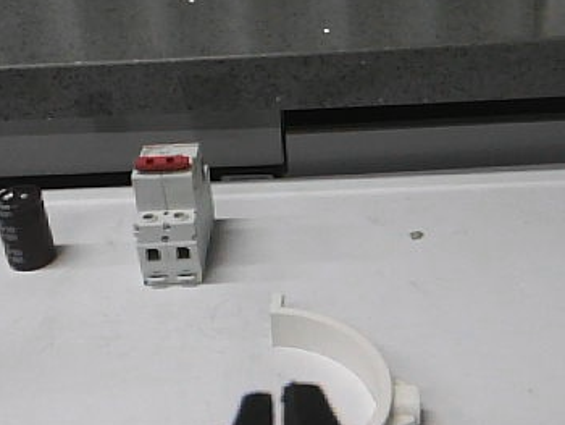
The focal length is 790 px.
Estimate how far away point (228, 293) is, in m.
0.457
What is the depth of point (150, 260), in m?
0.459
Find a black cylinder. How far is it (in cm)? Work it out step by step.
Position in the image: (20, 215)
Edge pixels: (12, 186), (35, 269)
Span in pixels = sqrt((35 - 12)^2 + (269 - 186)^2) = 86 px
Physical span ≈ 5.2 cm
Distance = focal length * physical span / span in pixels = 790 * 5.2 / 86 = 47.8 cm
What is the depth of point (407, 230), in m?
0.503
